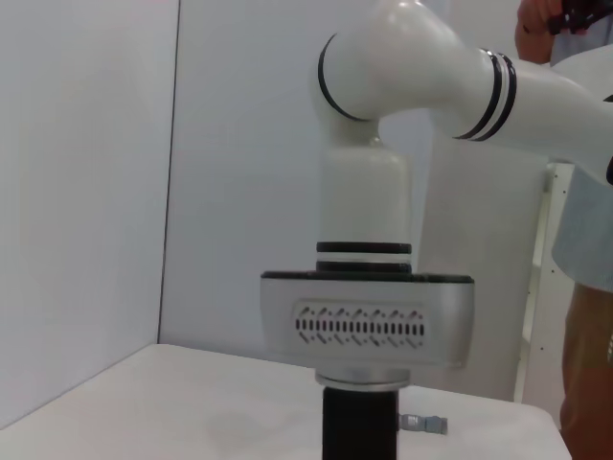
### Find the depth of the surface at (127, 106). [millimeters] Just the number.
745

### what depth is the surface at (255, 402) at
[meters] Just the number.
0.719

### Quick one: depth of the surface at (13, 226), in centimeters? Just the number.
56.1

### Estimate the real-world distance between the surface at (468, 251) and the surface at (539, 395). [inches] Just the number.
18.3

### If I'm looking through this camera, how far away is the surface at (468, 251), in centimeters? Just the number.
178.5

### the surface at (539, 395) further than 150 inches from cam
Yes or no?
No.

